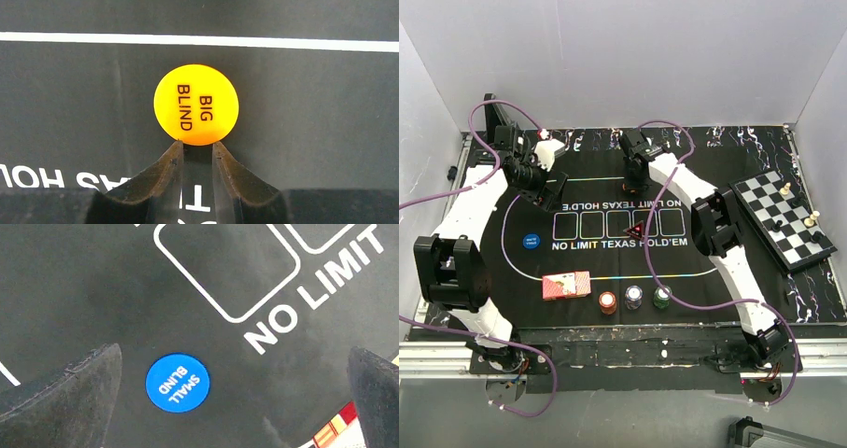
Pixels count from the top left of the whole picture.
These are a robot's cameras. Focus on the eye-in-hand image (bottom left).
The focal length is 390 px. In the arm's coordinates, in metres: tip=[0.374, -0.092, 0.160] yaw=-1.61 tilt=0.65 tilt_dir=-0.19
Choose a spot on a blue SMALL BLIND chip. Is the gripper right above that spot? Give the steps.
Blue SMALL BLIND chip: pixel (177, 384)
Spot straight below the gripper: (214, 287)
Error right in the picture ≈ -0.029 m
Error up in the picture ≈ -0.076 m
Picture right, in the arm's axes = (cos(yaw), sin(yaw)) = (cos(-1.61), sin(-1.61)) = (-0.039, -0.999)
Picture up, in the arm's axes = (-sin(yaw), cos(yaw)) = (0.999, -0.039)
Move = error right · picture right + error up · picture up = -0.029 · (-0.039, -0.999) + (-0.076) · (0.999, -0.039) = (-0.075, 0.032) m
Goal = tip + move = (0.374, -0.092) + (-0.075, 0.032) = (0.299, -0.060) m
Length of the move = √((-0.075)² + 0.032²) = 0.082 m
Lined up (within 0.02 m)? 0.082 ≥ 0.02, so no
